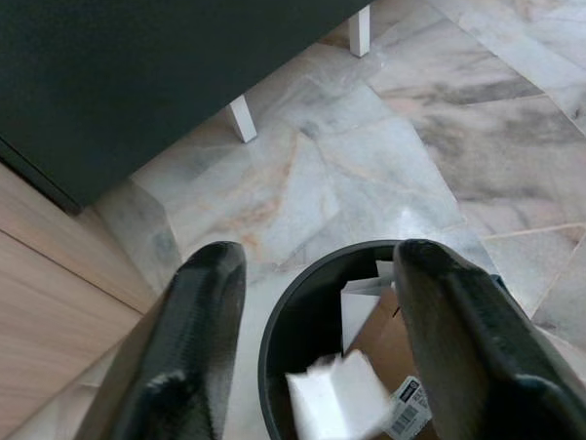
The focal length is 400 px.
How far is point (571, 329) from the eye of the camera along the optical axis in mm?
653

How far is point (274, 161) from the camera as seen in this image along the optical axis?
92.6cm

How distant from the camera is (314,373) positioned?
1.612 ft

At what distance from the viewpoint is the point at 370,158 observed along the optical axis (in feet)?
2.954

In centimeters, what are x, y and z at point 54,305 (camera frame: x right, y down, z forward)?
(-30.9, 11.1, 49.6)

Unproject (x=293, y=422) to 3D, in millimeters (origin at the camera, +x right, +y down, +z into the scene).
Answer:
(1, 224, 425)

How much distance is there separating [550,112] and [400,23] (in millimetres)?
466

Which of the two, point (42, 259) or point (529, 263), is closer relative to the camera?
point (42, 259)

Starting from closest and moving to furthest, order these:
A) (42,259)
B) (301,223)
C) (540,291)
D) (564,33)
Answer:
(42,259), (540,291), (301,223), (564,33)

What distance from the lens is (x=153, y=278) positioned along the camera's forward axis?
818mm

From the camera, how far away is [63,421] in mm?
720

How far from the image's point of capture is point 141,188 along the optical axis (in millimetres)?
931

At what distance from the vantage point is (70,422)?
2.373 ft

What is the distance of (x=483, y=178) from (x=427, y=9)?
0.580 metres

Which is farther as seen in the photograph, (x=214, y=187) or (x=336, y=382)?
(x=214, y=187)

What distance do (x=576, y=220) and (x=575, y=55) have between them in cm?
48.5

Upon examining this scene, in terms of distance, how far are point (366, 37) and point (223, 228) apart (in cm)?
60.4

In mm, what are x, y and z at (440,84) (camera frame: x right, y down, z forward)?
(367, -339, 978)

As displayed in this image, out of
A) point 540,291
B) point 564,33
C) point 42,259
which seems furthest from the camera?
point 564,33

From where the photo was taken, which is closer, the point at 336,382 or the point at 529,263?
the point at 336,382

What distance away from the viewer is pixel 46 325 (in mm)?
508

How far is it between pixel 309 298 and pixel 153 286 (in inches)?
17.65

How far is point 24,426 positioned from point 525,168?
113.6 centimetres
